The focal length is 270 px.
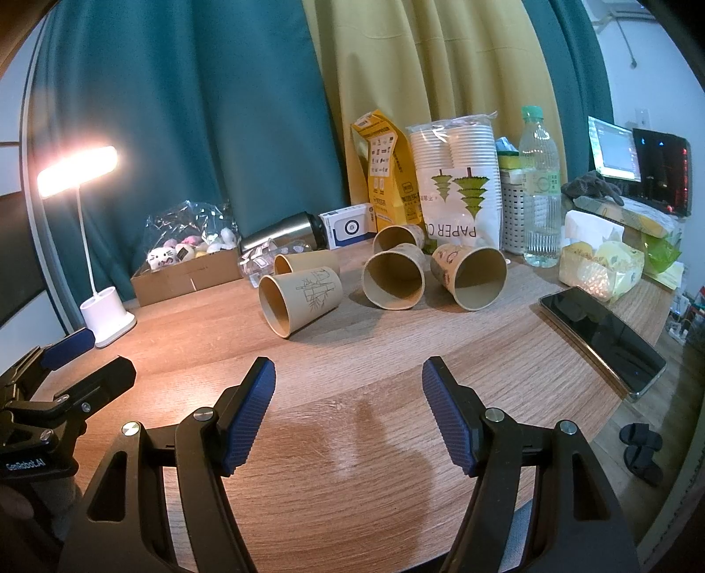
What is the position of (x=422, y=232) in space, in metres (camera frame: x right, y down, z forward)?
(0.124, -0.096, 0.435)

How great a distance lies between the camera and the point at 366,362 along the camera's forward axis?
0.808ft

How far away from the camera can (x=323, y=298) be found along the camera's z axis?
0.310 metres

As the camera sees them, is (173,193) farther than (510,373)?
Yes

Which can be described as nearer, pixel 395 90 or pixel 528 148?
pixel 528 148

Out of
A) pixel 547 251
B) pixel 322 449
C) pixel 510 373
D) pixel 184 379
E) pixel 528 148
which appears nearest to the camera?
pixel 322 449

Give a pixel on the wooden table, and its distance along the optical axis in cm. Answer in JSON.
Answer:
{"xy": [353, 353], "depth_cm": 26.2}

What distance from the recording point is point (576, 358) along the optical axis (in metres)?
0.177

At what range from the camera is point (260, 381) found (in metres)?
0.100

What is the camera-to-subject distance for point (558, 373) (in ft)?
0.562

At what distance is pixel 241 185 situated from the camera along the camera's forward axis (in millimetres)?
516

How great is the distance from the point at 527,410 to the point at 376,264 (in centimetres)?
23.3

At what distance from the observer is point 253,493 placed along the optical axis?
13.5cm

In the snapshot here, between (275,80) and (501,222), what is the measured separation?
51.9 cm

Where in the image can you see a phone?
(604, 337)

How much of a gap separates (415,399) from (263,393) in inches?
5.34

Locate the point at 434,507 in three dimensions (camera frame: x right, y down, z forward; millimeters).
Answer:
(50, 126, 114)

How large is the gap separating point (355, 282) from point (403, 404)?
0.241m

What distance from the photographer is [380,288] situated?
0.340 metres
